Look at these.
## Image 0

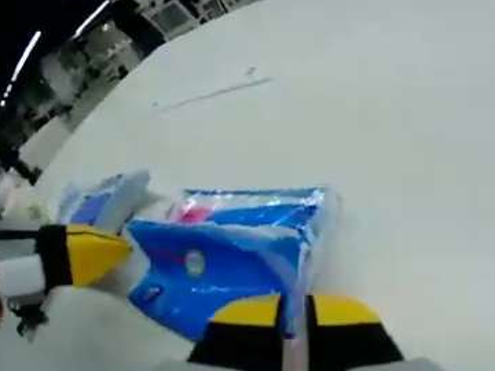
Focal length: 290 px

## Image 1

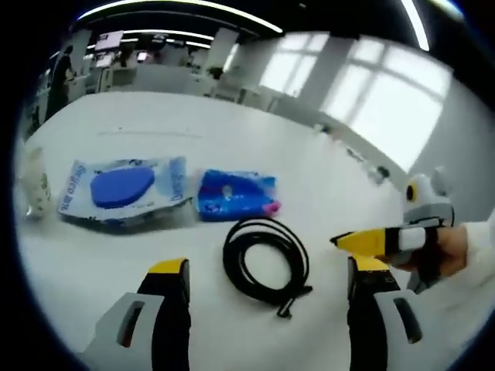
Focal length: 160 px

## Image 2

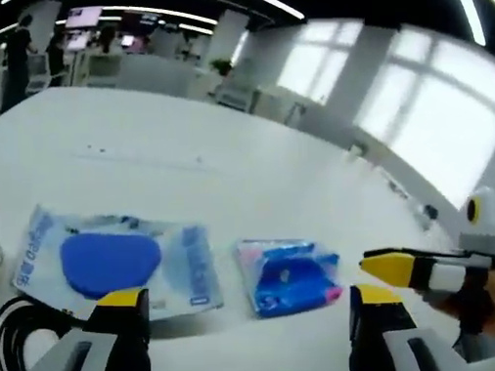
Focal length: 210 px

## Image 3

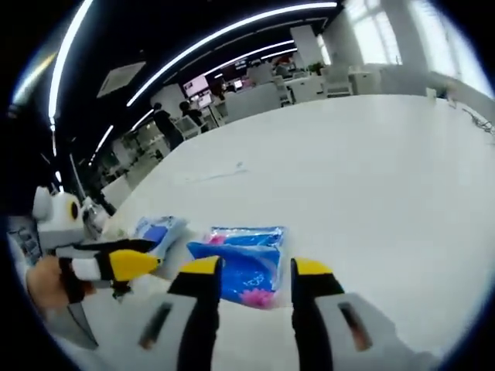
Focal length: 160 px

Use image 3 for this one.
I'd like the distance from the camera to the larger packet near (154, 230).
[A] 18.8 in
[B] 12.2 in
B
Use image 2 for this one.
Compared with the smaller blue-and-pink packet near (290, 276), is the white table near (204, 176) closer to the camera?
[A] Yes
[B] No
B
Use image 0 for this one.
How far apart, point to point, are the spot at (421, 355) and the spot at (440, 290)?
1.3 in
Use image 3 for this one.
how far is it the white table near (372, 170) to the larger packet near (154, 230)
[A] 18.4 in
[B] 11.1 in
A
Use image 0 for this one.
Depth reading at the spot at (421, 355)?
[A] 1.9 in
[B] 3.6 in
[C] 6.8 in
B
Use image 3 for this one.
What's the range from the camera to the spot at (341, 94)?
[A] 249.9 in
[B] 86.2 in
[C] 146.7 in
B
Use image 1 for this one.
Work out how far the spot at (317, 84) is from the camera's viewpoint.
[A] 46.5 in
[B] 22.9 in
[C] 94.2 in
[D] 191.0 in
C
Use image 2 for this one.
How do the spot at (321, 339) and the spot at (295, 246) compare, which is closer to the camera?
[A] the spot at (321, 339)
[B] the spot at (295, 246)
A
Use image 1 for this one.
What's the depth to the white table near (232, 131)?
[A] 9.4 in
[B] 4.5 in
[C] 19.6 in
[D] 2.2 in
C
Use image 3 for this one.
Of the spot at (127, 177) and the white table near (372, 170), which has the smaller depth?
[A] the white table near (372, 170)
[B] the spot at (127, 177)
A
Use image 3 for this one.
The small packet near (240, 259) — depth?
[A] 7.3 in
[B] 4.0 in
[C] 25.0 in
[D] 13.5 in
A
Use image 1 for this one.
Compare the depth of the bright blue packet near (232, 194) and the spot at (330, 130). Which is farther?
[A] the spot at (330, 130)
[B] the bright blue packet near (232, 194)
A
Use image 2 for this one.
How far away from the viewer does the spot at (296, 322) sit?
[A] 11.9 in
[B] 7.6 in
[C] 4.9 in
B
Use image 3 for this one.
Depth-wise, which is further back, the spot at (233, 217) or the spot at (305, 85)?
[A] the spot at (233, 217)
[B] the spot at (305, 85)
B
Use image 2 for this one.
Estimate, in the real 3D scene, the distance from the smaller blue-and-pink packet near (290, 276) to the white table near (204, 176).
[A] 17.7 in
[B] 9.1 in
B
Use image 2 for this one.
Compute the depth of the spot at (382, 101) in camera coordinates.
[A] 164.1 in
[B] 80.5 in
B
